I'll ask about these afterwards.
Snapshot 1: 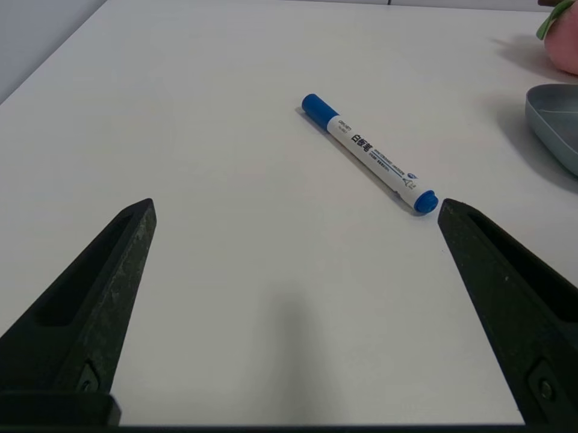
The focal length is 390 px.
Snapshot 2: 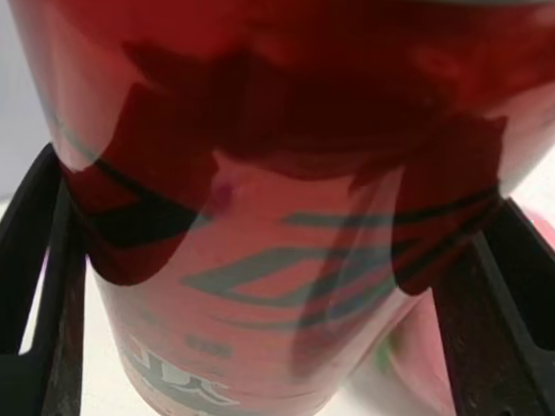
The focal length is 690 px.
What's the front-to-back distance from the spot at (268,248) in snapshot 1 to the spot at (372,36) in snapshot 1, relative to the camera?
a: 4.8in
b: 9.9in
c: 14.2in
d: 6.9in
b

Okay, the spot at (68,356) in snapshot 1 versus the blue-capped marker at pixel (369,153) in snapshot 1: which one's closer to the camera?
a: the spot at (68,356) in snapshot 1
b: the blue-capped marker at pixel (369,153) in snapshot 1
a

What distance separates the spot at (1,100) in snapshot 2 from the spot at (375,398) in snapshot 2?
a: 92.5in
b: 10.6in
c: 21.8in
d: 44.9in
b

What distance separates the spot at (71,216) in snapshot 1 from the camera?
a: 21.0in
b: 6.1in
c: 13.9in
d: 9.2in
d

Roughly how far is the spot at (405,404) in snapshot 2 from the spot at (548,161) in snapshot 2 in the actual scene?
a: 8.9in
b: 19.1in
a

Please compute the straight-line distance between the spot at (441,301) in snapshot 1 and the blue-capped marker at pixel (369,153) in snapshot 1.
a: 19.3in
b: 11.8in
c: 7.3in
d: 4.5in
d

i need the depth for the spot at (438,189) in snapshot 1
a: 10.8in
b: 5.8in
a

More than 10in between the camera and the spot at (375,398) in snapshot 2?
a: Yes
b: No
a

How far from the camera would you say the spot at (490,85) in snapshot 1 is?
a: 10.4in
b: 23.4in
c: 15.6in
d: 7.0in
c

